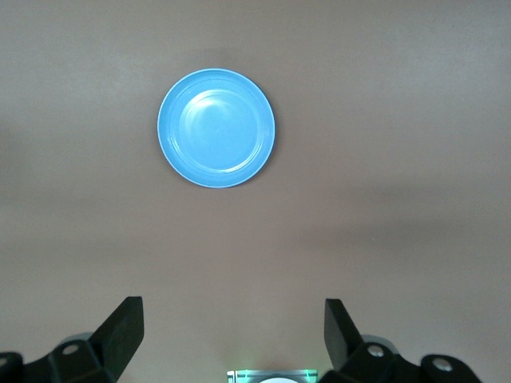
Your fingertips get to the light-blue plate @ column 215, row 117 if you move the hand 6 centimeters left, 15 centimeters up and 39 centimeters forward.
